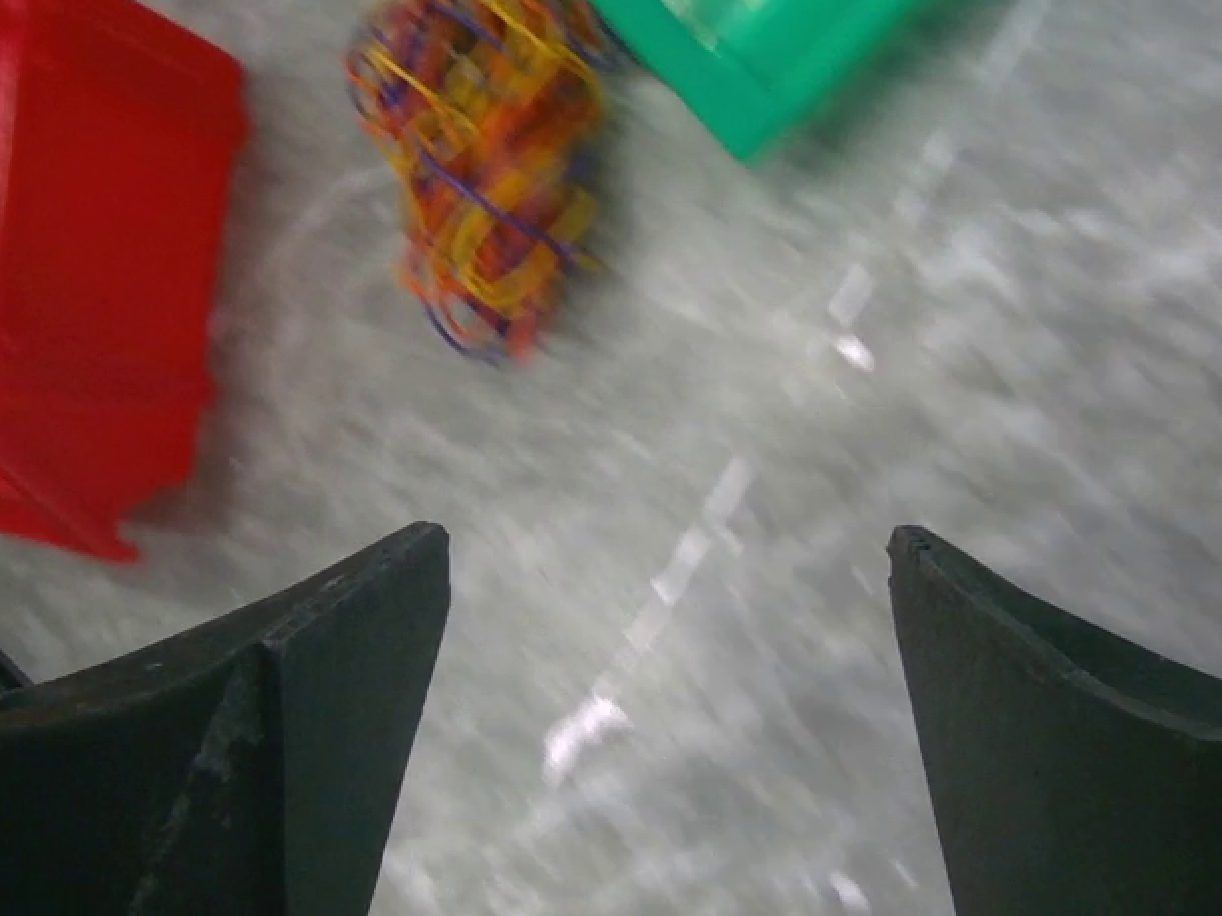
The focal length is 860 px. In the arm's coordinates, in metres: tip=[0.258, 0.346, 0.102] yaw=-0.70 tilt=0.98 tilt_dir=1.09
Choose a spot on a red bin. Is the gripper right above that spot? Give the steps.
Red bin: pixel (46, 122)
Where the gripper would land: (783, 528)
Offset right in the image ~ -0.184 m
Offset up in the image ~ 0.109 m
Image right, in the arm's axes = (cos(yaw), sin(yaw)) = (cos(-0.70), sin(-0.70)) = (0.765, -0.644)
Image up, in the arm's axes = (-sin(yaw), cos(yaw)) = (0.644, 0.765)
Move = offset right * image right + offset up * image up = -0.184 * (0.765, -0.644) + 0.109 * (0.644, 0.765) = (-0.071, 0.202) m
New position = tip + move = (0.258, 0.346) + (-0.071, 0.202) = (0.187, 0.548) m
Length of the move = sqrt((-0.071)**2 + 0.202**2) = 0.214 m
Lined up (within 0.02 m)? 0.214 >= 0.02, so no
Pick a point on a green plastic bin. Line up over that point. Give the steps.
Green plastic bin: pixel (754, 32)
Where the gripper would land: (783, 528)
Offset right in the image ~ 0.005 m, ignoring height (the point only appears left of the landing spot because of the viewpoint)
Offset up in the image ~ 0.114 m
Image right, in the arm's axes = (cos(yaw), sin(yaw)) = (cos(-0.70), sin(-0.70)) = (0.765, -0.644)
Image up, in the arm's axes = (-sin(yaw), cos(yaw)) = (0.644, 0.765)
Move = offset right * image right + offset up * image up = 0.005 * (0.765, -0.644) + 0.114 * (0.644, 0.765) = (0.077, 0.084) m
New position = tip + move = (0.258, 0.346) + (0.077, 0.084) = (0.335, 0.430) m
Length of the move = sqrt(0.077**2 + 0.084**2) = 0.114 m
Already lined up (within 0.02 m)? 0.114 >= 0.02, so no
